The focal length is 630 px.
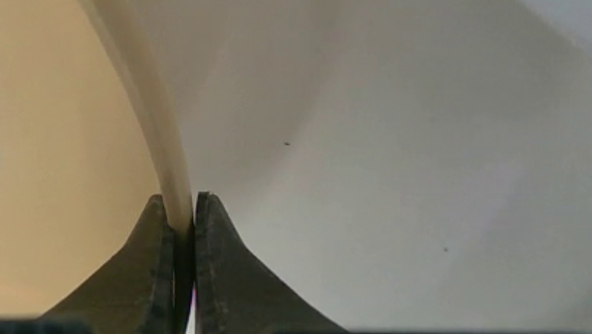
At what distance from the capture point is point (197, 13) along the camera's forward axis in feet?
0.726

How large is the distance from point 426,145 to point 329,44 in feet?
0.149

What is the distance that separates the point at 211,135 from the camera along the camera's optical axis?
0.803 ft

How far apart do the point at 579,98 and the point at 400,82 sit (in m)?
0.049

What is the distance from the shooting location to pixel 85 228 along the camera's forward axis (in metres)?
0.165

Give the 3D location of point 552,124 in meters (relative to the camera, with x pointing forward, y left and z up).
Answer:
(0.192, -0.072, 0.013)

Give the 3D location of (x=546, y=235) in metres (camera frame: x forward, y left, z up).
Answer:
(0.209, -0.075, -0.021)

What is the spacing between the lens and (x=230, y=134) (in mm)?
241

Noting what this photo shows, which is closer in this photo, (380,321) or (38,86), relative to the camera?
(38,86)

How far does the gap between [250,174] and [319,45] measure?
0.204 ft

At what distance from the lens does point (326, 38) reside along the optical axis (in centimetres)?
20.8

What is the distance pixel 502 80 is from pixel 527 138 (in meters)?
0.019

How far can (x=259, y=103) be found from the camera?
0.229 meters

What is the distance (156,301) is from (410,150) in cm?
14.4

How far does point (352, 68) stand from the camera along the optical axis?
0.685 feet

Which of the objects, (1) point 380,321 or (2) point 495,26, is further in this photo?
(1) point 380,321

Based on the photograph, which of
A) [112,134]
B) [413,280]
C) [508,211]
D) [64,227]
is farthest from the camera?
[413,280]

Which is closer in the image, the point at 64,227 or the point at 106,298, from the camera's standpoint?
the point at 106,298

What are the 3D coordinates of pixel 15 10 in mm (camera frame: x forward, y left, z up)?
(136, 65, 36)

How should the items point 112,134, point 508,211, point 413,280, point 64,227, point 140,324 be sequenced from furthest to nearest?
point 413,280, point 508,211, point 64,227, point 112,134, point 140,324

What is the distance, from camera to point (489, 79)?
193 mm

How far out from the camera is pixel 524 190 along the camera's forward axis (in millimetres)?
205

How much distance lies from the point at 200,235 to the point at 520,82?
0.119 m
